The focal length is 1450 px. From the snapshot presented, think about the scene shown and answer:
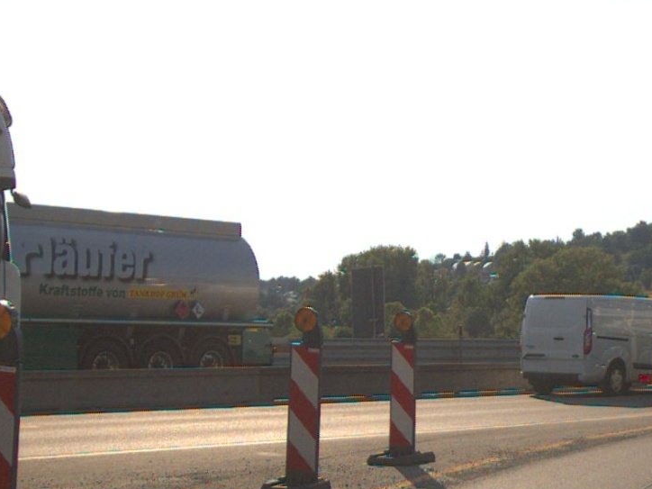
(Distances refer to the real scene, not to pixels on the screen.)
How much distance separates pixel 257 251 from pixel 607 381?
8.07m

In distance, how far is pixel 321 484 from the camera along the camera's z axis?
12119 mm

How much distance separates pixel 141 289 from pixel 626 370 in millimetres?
9884

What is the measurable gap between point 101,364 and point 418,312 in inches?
564

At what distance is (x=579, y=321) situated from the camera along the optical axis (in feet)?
93.1

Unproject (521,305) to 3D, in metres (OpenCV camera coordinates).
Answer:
(3.97, 1.17, 29.31)

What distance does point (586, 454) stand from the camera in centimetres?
1601

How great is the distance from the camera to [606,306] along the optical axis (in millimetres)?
29032

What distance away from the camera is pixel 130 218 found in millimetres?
29734

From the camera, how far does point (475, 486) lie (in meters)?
12.8

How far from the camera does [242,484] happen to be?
12.7 m

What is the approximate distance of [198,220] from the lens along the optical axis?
30.8 meters

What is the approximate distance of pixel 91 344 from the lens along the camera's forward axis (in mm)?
28249

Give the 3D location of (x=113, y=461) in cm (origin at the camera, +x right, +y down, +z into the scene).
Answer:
(-212, 207, 1468)

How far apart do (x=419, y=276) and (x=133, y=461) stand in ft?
11.1

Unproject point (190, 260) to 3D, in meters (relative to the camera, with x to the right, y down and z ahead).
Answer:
(-2.75, 0.32, 30.08)

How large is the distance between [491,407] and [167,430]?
294 inches
